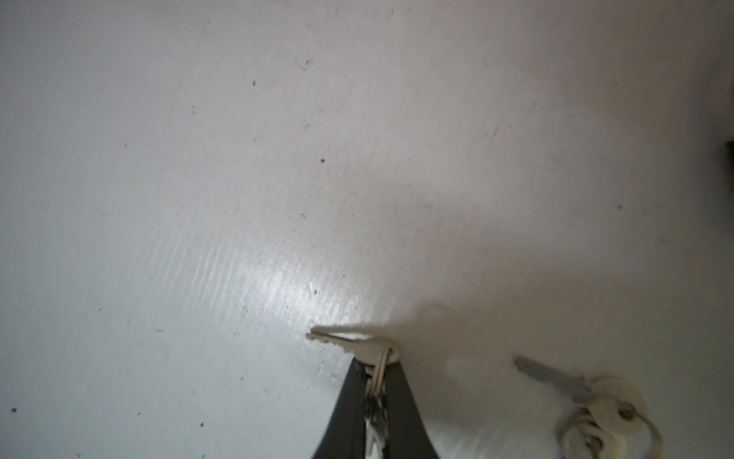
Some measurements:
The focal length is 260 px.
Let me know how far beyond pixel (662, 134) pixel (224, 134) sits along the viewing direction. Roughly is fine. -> 26 mm
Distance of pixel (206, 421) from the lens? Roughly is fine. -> 118 mm
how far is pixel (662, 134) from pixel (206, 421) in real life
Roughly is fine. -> 205 mm
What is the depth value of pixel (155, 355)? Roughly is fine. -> 121 mm
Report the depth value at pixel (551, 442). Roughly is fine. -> 93 mm
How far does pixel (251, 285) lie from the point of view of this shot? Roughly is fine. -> 109 mm
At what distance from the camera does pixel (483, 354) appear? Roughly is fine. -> 95 mm
